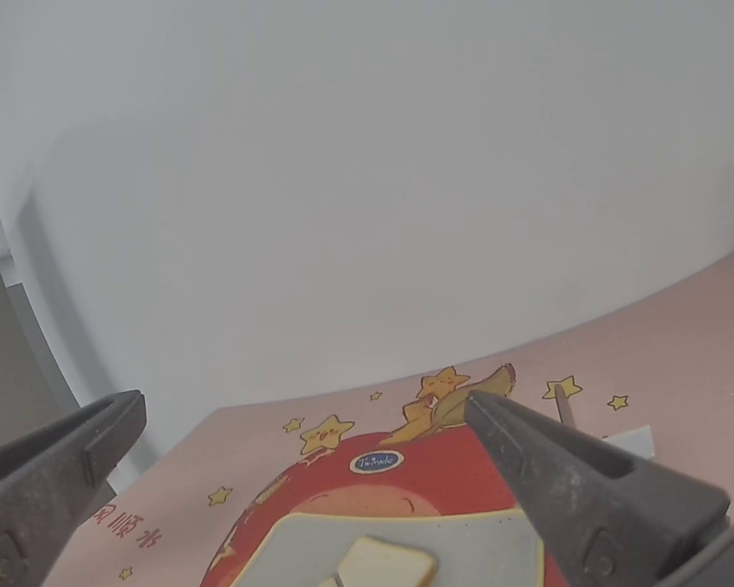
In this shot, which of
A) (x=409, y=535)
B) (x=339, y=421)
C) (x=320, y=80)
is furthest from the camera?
(x=339, y=421)

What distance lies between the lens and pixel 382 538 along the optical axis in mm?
281

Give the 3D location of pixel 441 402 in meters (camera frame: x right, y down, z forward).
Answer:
(0.097, 0.141, 0.444)

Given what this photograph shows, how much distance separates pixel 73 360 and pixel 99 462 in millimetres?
1286

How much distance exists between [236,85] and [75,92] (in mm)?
504

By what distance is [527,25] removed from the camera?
0.323 meters

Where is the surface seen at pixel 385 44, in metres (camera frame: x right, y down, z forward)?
(0.036, -0.320, 0.376)

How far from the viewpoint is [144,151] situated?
528 millimetres

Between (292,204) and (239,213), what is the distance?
103mm

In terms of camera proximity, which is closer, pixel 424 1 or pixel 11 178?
pixel 424 1

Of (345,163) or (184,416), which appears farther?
(184,416)

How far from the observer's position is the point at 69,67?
50.2 cm

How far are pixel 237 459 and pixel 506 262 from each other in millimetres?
483

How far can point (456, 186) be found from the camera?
422 millimetres

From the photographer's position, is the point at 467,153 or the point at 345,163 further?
the point at 345,163

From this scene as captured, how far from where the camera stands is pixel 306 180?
1.556 feet

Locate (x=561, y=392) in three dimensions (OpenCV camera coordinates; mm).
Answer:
(210, 111, 354)

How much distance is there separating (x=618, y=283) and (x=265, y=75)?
571 millimetres

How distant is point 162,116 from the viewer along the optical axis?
1.612ft

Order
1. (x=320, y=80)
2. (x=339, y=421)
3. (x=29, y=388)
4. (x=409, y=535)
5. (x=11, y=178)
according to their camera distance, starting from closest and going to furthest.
1. (x=409, y=535)
2. (x=320, y=80)
3. (x=339, y=421)
4. (x=29, y=388)
5. (x=11, y=178)

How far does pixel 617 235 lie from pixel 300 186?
43.5 cm

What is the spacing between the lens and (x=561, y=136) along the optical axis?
36.4cm

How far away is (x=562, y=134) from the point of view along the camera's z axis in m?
0.363
